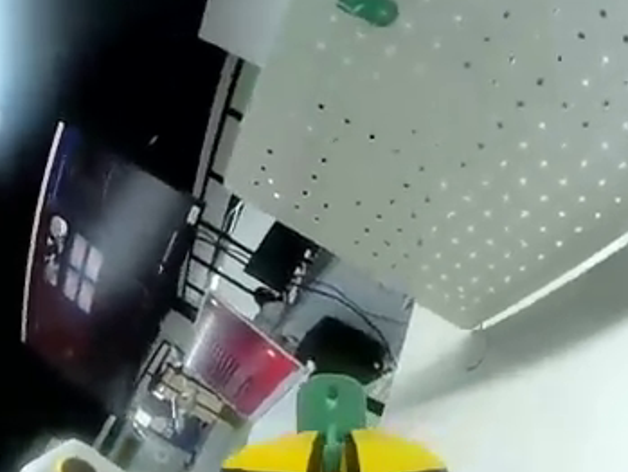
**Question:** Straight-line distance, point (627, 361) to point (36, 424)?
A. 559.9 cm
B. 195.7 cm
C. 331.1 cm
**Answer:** A.

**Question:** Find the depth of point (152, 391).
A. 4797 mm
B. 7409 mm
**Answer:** A.

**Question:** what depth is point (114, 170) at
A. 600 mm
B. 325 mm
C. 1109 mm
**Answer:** A.

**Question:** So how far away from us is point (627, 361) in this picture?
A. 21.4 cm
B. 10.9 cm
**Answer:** A.

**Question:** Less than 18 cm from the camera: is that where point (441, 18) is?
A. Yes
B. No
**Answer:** B.

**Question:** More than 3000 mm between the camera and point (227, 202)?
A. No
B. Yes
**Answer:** B.

